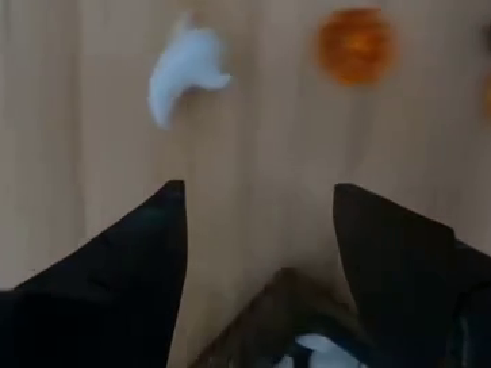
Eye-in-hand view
Query: Estimate the distance from the camera to the small white curved ghost trinket at (190, 62). Use a full sentence.
Result: Relative to the camera, the small white curved ghost trinket at (190, 62) sits at a depth of 13.8 cm.
Query: Tell me if the orange pumpkin trinket at (355, 38) would slide into a 1 cm opening without touching the sides. Reply YES or NO.
Result: NO
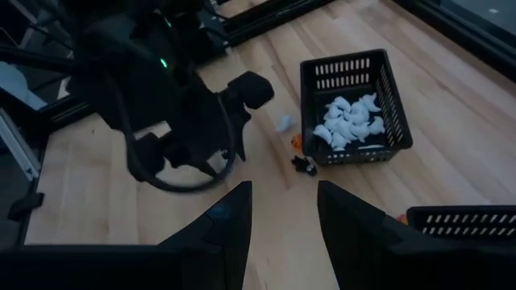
Query: Estimate the distance from the camera to the basket at (350, 76). Use a full sentence.
Result: Relative to the camera, the basket at (350, 76) sits at a depth of 37.8 cm.
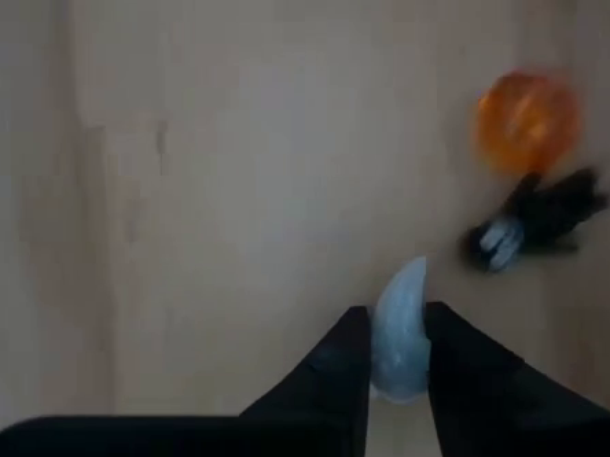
Query: Estimate the distance from the camera to the orange pumpkin bead at (528, 109). Use a full sentence.
Result: Relative to the camera, the orange pumpkin bead at (528, 109) sits at a depth of 10.1 cm.
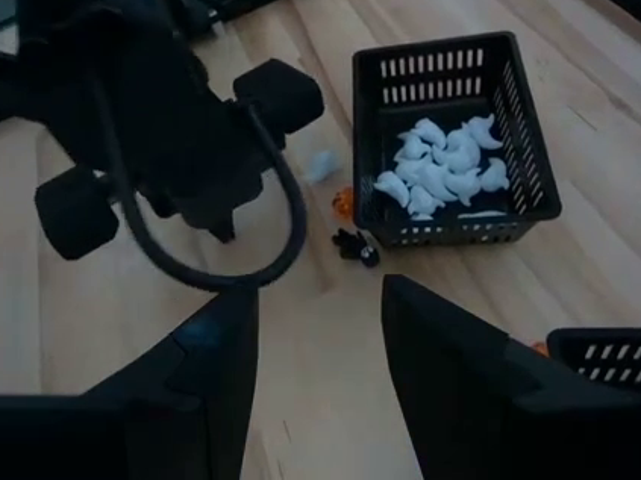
Query: Estimate the distance from the camera to the basket at (446, 81). Use a full sentence.
Result: Relative to the camera, the basket at (446, 81) sits at a depth of 37.7 cm.
